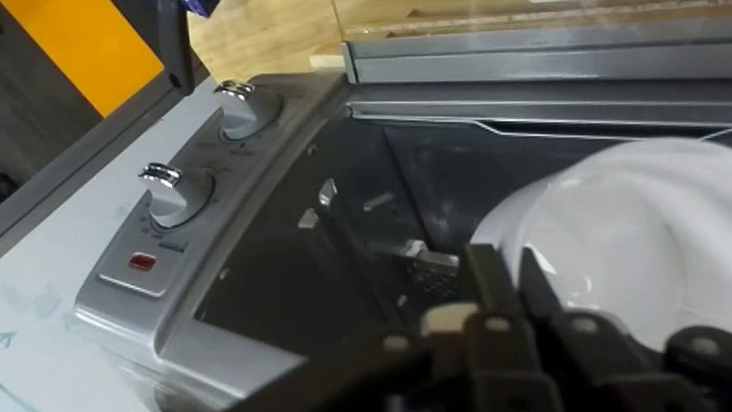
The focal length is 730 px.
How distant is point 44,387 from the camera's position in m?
0.954

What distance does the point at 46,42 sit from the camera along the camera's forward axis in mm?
2556

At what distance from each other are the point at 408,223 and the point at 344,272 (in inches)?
2.16

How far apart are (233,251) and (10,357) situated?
730 mm

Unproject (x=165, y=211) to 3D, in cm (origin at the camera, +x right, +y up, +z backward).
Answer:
(-10.1, -0.3, -36.9)

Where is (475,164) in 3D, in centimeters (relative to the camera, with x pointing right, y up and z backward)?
(5.8, 2.2, -38.4)

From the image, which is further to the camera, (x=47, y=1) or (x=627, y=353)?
(x=47, y=1)

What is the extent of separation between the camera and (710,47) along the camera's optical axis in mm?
272

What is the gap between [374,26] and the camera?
17.79 inches

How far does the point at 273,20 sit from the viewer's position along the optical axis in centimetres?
51.2

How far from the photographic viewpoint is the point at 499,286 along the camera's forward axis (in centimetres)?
14.4

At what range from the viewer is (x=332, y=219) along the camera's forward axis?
39.6cm

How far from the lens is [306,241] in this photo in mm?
383

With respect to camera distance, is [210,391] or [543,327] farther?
[210,391]

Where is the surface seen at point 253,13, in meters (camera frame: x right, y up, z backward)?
(-0.081, 0.138, -0.522)

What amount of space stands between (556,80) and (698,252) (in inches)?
5.91

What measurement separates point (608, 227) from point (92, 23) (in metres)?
2.373

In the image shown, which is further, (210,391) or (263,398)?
(210,391)

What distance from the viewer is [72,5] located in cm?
229.1

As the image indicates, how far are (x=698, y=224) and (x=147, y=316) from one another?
0.810 feet

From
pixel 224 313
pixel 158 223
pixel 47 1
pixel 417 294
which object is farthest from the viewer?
pixel 47 1

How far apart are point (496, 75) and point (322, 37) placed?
0.182 meters

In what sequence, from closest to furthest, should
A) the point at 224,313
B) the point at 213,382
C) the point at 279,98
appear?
the point at 213,382 < the point at 224,313 < the point at 279,98
